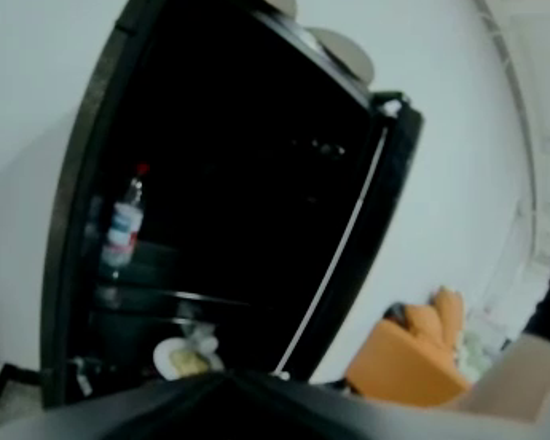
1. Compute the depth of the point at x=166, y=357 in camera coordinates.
Around 15.7 inches
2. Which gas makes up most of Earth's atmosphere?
Nitrogen
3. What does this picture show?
It shows the dark inside of a black box-like unit against a pale wall, holding a clear bottle and a whitish item, with something orange off to the right.
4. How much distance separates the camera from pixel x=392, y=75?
Around 33.1 inches
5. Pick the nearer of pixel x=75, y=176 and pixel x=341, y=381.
Pixel x=75, y=176
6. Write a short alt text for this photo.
A tilted, blurry view into a dark, open cabinet-like space with a clear bottle inside.
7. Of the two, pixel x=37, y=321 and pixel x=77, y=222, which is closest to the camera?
Pixel x=77, y=222
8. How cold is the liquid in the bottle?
The photo can't tell us the temperature of anything in the bottle.
